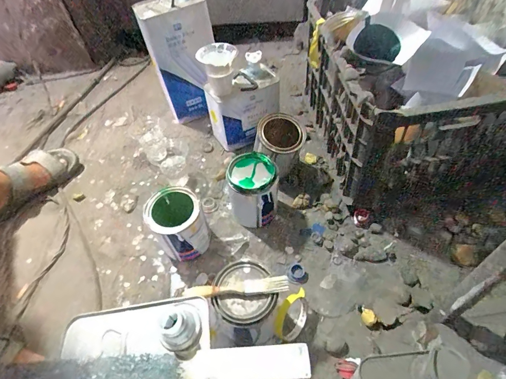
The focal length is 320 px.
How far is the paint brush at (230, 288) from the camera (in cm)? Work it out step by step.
Opposite edges: (182, 296), (291, 282)
True size across the view ≈ 17.2 cm
Apparent size = √((291 - 182)² + (296 - 282)²) = 110 px
Distance from the camera = focal length × true size / apparent size = 320 × 17.2 / 110 = 50.0 cm
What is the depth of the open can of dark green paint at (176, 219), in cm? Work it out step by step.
Opposite edges: (157, 191), (201, 254)
True size across the view ≈ 15.9 cm
Apparent size = √((201 - 157)² + (254 - 191)²) = 77 px
Distance from the camera = focal length × true size / apparent size = 320 × 15.9 / 77 = 66.1 cm
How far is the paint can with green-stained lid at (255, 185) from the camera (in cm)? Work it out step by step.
Opposite edges: (253, 151), (253, 228)
True size across the view ≈ 16.9 cm
Apparent size = 228 - 151 = 77 px
Distance from the camera = focal length × true size / apparent size = 320 × 16.9 / 77 = 70.2 cm
